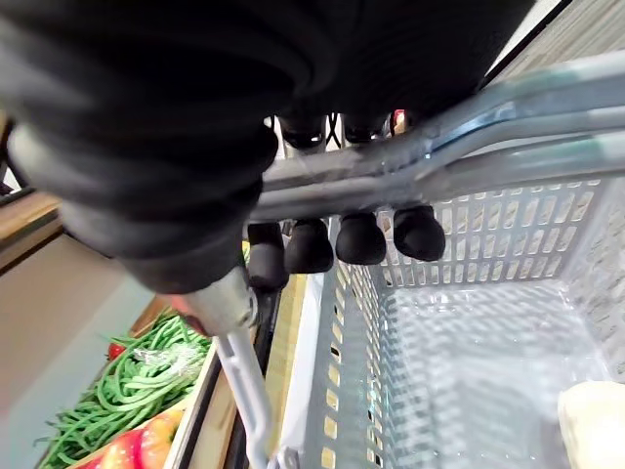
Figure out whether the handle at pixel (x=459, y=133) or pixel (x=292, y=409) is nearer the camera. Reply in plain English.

Of pixel (x=292, y=409) and the handle at pixel (x=459, y=133), the camera is closer to the handle at pixel (x=459, y=133).

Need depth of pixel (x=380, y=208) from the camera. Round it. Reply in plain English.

Measured from the camera, pixel (x=380, y=208) is 11cm away.

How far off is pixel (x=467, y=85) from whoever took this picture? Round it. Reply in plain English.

In camera coordinates, pixel (x=467, y=85) has a depth of 8cm.

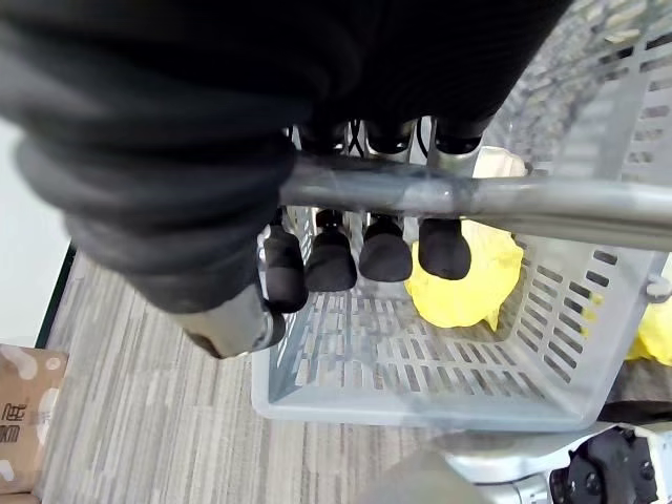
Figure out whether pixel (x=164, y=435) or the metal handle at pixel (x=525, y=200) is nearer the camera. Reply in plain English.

Of the metal handle at pixel (x=525, y=200) and pixel (x=164, y=435), the camera is closer to the metal handle at pixel (x=525, y=200).

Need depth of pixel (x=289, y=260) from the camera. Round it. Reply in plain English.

Measured from the camera, pixel (x=289, y=260) is 13cm away.

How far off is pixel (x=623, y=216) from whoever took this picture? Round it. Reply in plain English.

In camera coordinates, pixel (x=623, y=216) has a depth of 9cm.

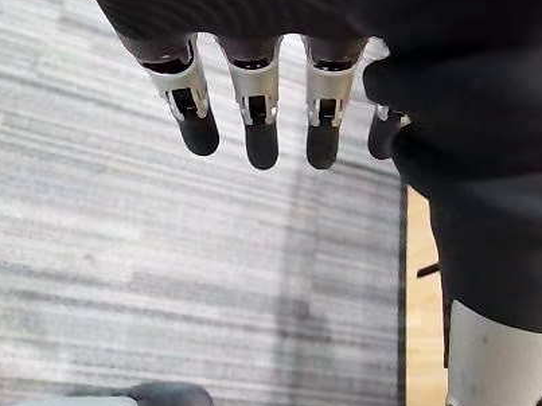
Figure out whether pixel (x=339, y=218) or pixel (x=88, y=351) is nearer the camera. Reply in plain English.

Of pixel (x=88, y=351) and pixel (x=339, y=218), the camera is closer to pixel (x=88, y=351).

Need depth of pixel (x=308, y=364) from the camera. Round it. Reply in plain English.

Measured from the camera, pixel (x=308, y=364) is 62cm away.

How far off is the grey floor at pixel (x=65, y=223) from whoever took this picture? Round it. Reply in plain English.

In camera coordinates, the grey floor at pixel (x=65, y=223) has a depth of 61cm.

